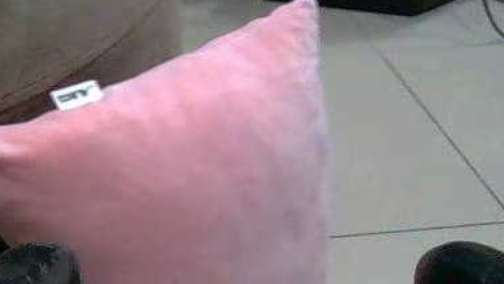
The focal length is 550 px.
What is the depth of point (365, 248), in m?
0.72
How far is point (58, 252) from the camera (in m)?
0.10
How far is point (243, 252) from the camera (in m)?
0.39
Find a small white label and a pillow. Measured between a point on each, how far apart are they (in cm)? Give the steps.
Small white label: at (83, 93), depth: about 32.8 cm
Pillow: at (182, 185), depth: about 34.3 cm
Difference in the image plane: about 8.0 cm
Depth difference = 34.3 - 32.8 = 1.5 cm
Total distance = sqrt(difference in the image plane^2 + depth difference^2) = sqrt(8.0^2 + 1.5^2) = 8.1 cm
